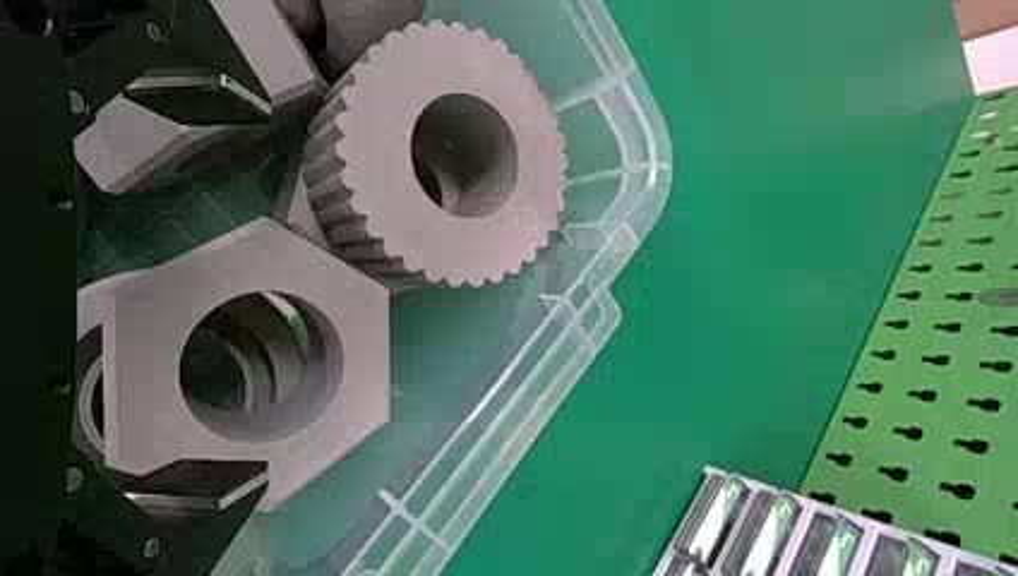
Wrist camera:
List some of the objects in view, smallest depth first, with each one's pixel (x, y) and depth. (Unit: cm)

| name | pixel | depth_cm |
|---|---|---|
| gray hexagonal nut | [150, 421] | 15.1 |
| gray hexagonal nut | [128, 147] | 17.2 |
| gray hexagonal nut | [92, 310] | 18.2 |
| clear plastic bin | [478, 375] | 19.0 |
| gray gear | [438, 157] | 25.3 |
| green perforated panel | [923, 435] | 51.9 |

